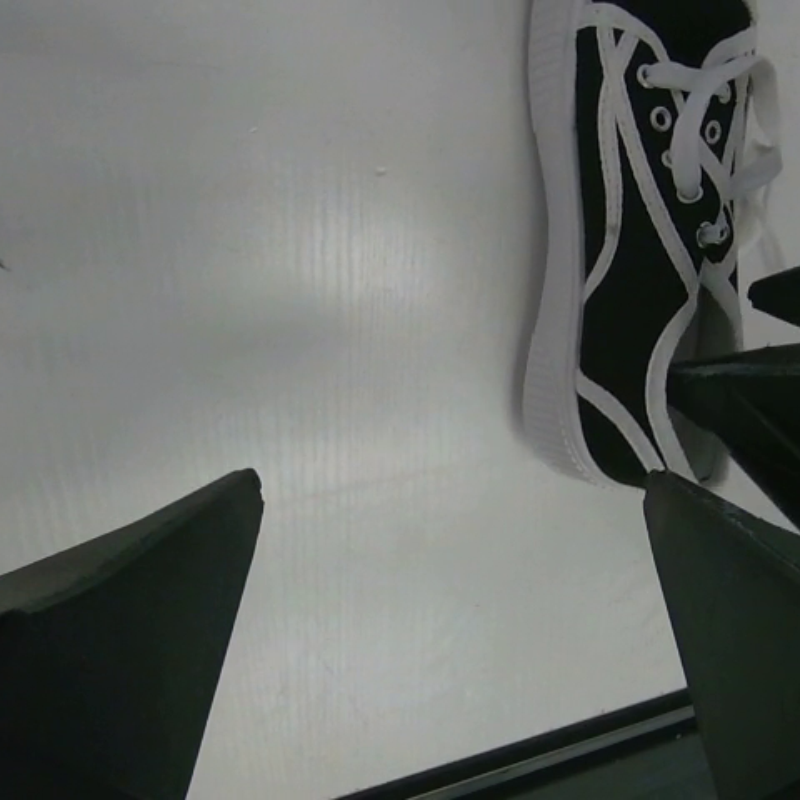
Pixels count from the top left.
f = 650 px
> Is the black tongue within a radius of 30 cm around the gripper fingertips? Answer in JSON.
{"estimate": true}
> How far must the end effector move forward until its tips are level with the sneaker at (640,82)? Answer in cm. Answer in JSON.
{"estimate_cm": 15.2}
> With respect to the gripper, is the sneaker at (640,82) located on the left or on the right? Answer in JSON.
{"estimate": "right"}
